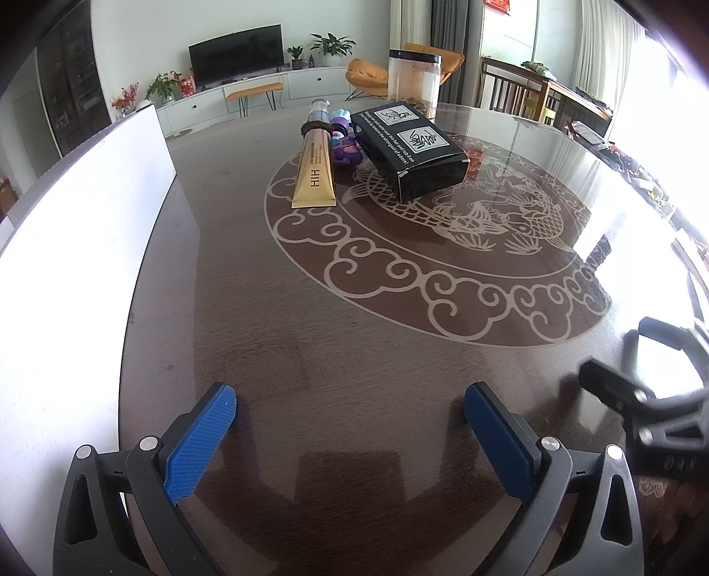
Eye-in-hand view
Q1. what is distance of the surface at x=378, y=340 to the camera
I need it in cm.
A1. Approximately 13.1cm

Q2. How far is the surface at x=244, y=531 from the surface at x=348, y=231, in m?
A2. Approximately 0.179m

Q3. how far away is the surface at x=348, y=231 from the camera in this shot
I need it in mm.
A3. Approximately 177mm

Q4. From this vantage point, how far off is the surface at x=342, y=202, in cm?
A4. Approximately 19.7cm

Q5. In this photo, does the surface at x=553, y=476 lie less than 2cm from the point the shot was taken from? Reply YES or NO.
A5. NO

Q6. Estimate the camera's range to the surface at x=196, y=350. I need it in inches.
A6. Approximately 5.0in

